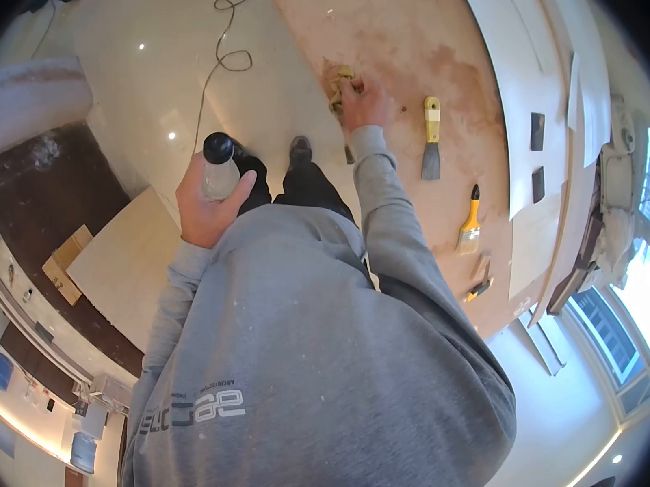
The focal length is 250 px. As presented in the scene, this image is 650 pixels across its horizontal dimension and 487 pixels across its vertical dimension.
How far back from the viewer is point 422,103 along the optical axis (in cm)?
43.8

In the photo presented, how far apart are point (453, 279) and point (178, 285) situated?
0.778 metres

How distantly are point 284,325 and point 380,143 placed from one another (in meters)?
0.323

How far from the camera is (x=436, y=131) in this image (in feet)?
1.502

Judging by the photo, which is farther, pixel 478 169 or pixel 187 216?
pixel 478 169

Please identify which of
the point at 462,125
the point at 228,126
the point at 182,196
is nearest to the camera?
the point at 182,196

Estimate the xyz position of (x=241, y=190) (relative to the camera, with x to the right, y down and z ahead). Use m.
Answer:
(-0.108, -0.070, 0.307)

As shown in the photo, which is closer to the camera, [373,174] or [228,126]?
[373,174]

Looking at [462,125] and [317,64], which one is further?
[462,125]

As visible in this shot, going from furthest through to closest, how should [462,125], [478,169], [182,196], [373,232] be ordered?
[478,169]
[462,125]
[373,232]
[182,196]

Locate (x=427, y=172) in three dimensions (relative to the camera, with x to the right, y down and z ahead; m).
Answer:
(0.235, -0.163, 0.523)

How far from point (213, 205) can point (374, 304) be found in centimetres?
22.9

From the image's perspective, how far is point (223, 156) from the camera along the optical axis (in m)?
0.221

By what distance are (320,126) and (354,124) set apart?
872 millimetres

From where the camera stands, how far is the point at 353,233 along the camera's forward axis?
19.35 inches

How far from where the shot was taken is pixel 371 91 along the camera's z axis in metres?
0.356

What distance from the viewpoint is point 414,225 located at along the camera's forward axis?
1.188 feet

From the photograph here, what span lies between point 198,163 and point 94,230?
132.1 centimetres

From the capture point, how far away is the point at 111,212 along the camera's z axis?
3.429 feet

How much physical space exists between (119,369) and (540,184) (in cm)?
170.1

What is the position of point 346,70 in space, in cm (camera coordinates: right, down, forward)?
(4.4, -32.5, 38.4)

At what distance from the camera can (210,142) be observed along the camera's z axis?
0.698ft

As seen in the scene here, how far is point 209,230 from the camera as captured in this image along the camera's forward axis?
0.989 feet
